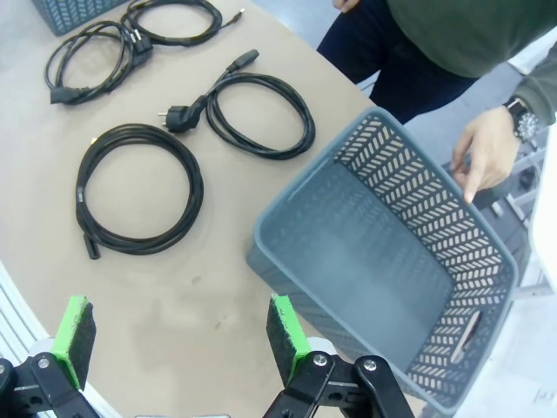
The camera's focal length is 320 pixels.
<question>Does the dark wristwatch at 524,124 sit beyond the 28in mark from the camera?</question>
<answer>No</answer>
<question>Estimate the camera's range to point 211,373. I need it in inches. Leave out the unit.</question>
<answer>13</answer>
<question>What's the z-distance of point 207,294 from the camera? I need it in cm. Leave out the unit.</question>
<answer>36</answer>
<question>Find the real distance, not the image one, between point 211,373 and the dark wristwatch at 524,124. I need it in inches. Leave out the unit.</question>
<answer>20</answer>
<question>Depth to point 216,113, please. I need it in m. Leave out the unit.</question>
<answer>0.42</answer>
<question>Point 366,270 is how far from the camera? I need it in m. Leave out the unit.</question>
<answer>0.42</answer>
